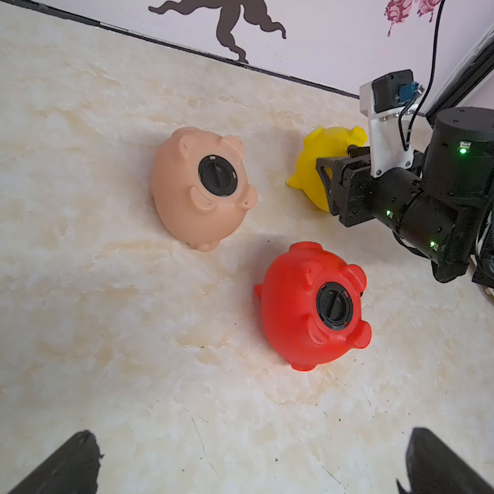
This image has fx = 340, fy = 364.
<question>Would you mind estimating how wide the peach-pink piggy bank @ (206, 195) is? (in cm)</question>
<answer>Roughly 9.9 cm.</answer>
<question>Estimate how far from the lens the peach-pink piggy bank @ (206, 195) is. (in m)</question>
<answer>Roughly 0.329 m.</answer>
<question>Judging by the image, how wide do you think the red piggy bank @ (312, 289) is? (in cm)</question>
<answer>Roughly 11.3 cm.</answer>
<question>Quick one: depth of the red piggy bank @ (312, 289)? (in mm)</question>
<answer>Roughly 320 mm.</answer>
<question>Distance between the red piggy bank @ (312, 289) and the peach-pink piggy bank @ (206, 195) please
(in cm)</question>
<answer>Roughly 13.0 cm.</answer>
